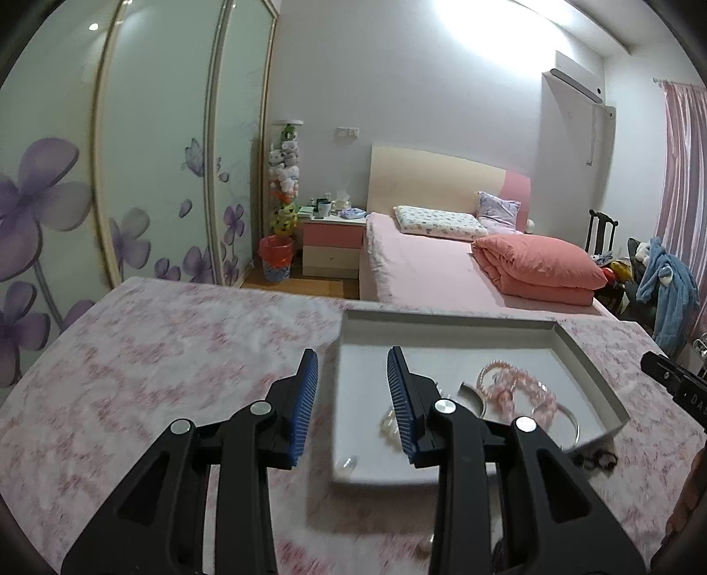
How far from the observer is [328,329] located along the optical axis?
0.334 metres

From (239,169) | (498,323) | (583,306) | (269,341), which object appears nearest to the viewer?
(269,341)

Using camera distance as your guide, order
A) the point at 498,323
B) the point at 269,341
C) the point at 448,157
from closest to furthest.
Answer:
the point at 269,341 → the point at 498,323 → the point at 448,157

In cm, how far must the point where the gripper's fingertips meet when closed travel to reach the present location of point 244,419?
6.9

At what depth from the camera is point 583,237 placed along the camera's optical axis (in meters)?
2.198

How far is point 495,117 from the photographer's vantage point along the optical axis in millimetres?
1767

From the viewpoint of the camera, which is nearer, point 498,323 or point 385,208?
point 498,323

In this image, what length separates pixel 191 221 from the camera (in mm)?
1158

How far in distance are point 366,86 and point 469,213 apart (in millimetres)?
1341

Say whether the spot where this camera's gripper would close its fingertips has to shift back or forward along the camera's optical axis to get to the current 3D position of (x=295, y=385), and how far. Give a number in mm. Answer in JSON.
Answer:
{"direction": "back", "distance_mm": 40}

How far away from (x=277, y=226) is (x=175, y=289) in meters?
1.722

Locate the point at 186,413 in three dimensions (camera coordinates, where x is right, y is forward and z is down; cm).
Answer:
(-15.1, 19.4, 11.4)

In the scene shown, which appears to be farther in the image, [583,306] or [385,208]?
[385,208]

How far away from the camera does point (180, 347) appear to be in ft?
0.879

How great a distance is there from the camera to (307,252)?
1984 millimetres

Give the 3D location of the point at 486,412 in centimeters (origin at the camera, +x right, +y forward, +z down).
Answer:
(13.3, 22.7, 12.4)

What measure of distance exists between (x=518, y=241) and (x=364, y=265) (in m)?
0.929

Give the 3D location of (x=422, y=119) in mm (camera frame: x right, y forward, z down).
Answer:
(556, 1827, -1334)

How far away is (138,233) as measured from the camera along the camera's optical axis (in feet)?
2.524

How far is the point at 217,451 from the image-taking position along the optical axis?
2.42 inches

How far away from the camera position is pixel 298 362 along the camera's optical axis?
0.908 ft

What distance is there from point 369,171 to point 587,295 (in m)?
1.766

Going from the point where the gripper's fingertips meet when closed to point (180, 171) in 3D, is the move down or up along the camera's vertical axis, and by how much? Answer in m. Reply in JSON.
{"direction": "up", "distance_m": 0.561}

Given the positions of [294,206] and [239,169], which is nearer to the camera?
[239,169]

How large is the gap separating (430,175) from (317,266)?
3.754 feet

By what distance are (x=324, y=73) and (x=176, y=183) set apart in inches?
59.15

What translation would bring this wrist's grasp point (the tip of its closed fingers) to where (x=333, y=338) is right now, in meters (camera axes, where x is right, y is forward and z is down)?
(-0.023, 0.189, 0.025)
